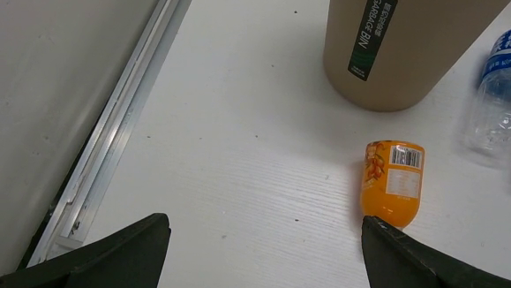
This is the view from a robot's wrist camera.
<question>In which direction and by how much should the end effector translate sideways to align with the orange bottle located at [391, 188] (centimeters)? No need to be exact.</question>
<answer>right: 12 centimeters</answer>
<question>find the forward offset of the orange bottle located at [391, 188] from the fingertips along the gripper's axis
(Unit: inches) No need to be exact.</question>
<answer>5 inches</answer>
